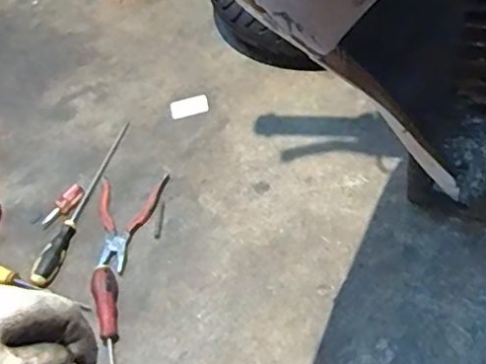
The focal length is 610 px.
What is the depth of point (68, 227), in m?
1.031
